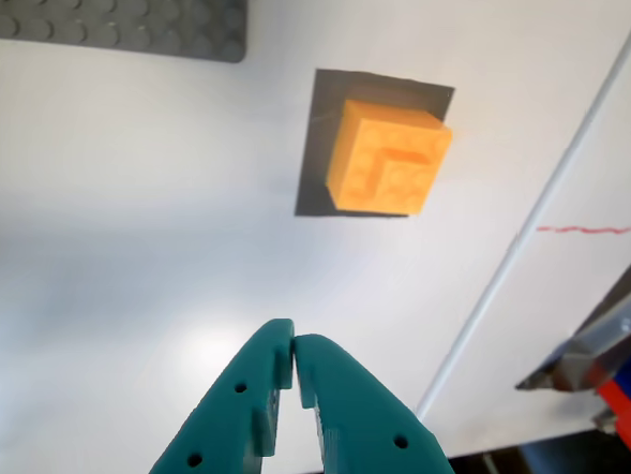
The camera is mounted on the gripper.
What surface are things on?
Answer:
They are on a smooth, white surface.
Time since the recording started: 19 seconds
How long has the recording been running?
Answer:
The recording has been running for 19 seconds.
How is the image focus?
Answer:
Slightly blurry
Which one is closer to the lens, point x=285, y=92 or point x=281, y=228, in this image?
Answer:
Point x=285, y=92.
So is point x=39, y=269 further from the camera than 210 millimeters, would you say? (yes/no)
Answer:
No.
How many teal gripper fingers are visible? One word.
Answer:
Two
